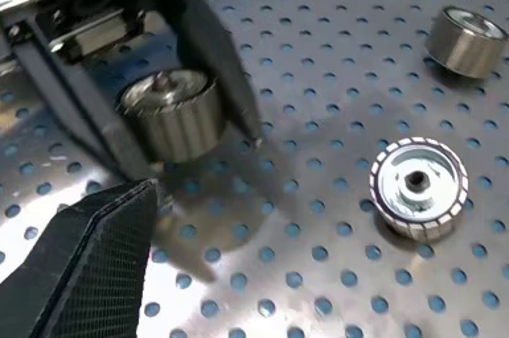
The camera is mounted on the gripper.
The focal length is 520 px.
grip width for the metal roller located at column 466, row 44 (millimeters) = 35
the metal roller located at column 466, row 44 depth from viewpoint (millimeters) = 250
